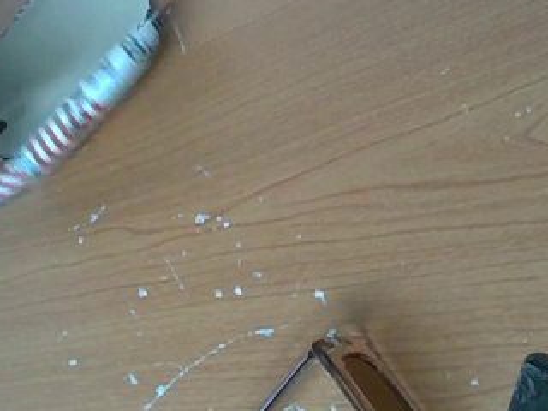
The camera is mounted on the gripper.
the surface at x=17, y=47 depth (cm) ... 42.5
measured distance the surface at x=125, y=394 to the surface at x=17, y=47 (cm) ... 23.1
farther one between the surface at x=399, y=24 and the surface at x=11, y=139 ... surface at x=11, y=139
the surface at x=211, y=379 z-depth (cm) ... 34.0
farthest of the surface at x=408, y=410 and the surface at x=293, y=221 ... surface at x=293, y=221
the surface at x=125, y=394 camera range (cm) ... 36.9
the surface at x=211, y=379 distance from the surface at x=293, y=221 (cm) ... 9.0
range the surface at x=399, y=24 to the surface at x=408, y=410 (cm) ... 16.3
